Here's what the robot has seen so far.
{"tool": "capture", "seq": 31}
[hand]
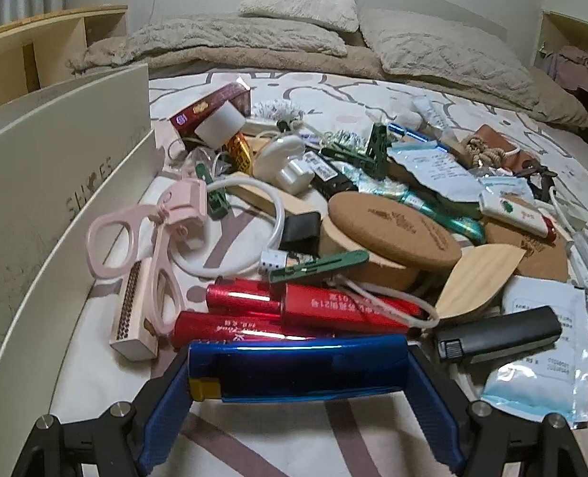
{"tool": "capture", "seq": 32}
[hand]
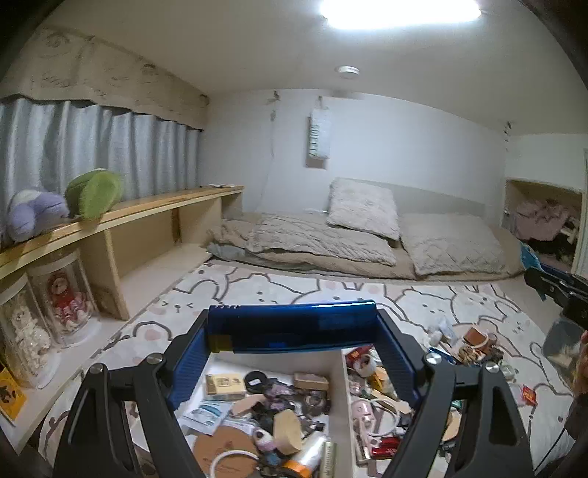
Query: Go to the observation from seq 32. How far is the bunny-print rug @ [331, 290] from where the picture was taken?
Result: 82.0 cm
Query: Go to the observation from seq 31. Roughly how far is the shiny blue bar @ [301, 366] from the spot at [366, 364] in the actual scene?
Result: 2.4 cm
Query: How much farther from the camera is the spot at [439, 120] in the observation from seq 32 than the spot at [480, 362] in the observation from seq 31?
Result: 88.1 cm
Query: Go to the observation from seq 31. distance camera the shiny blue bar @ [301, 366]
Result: 9.6 cm
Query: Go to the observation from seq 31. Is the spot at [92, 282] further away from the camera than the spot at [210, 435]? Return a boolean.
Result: true
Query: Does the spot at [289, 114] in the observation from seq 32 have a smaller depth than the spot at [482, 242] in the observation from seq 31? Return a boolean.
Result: false
